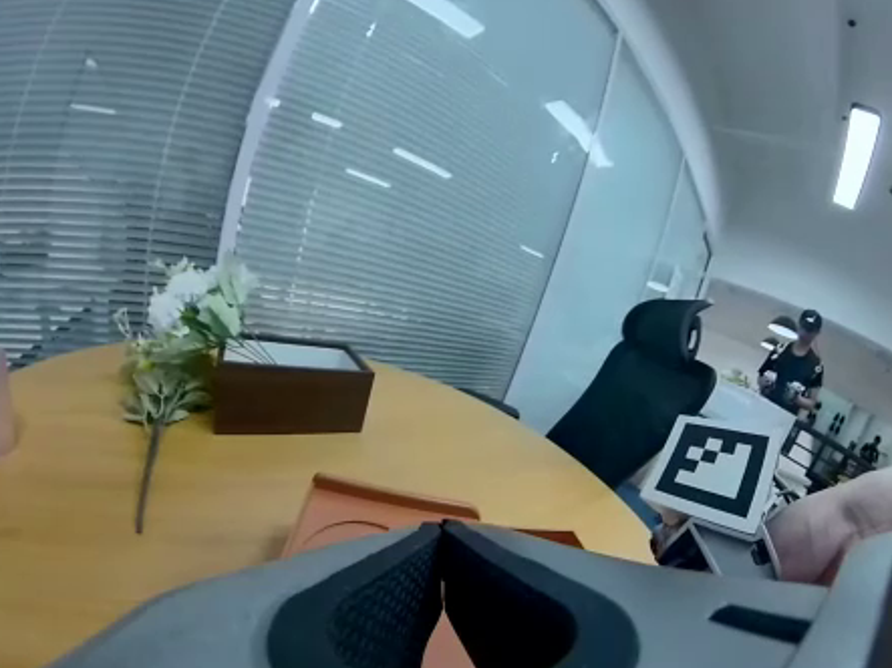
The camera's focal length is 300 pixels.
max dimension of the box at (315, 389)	8 inches.
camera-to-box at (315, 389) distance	15 inches.
